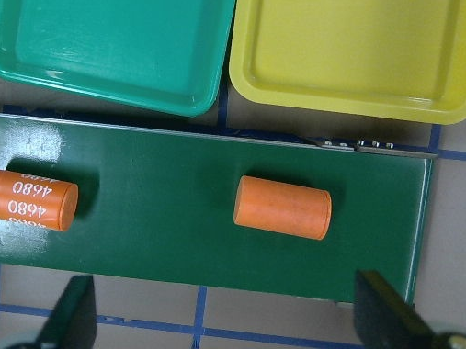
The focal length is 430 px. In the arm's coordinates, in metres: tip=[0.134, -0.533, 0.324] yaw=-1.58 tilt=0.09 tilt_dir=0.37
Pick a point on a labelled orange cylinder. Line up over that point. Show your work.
Labelled orange cylinder: pixel (278, 207)
Where the gripper would land: (212, 180)
Error right in the picture ≈ 0.060 m
Error up in the picture ≈ -0.022 m
Picture right, in the arm's axes = (cos(yaw), sin(yaw)) = (cos(-1.58), sin(-1.58)) = (-0.009, -1.000)
Picture up, in the arm's axes = (-sin(yaw), cos(yaw)) = (1.000, -0.009)
Move = error right * picture right + error up * picture up = 0.060 * (-0.009, -1.000) + (-0.022) * (1.000, -0.009) = (-0.023, -0.060) m
Target = tip + move = (0.134, -0.533) + (-0.023, -0.060) = (0.111, -0.593) m
Distance to move = sqrt((-0.023)^2 + (-0.060)^2) = 0.064 m
Lined up before moving (within 0.02 m)? 0.064 >= 0.02, so no
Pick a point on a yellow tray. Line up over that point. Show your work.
Yellow tray: pixel (358, 14)
Where the gripper would land: (212, 180)
Error right in the picture ≈ 0.160 m
Error up in the picture ≈ 0.170 m
Picture right, in the arm's axes = (cos(yaw), sin(yaw)) = (cos(-1.58), sin(-1.58)) = (-0.009, -1.000)
Picture up, in the arm's axes = (-sin(yaw), cos(yaw)) = (1.000, -0.009)
Move = error right * picture right + error up * picture up = 0.160 * (-0.009, -1.000) + 0.170 * (1.000, -0.009) = (0.169, -0.162) m
Target = tip + move = (0.134, -0.533) + (0.169, -0.162) = (0.303, -0.695) m
Distance to move = sqrt(0.169^2 + (-0.162)^2) = 0.234 m
Lined up before moving (within 0.02 m)? 0.234 >= 0.02, so no
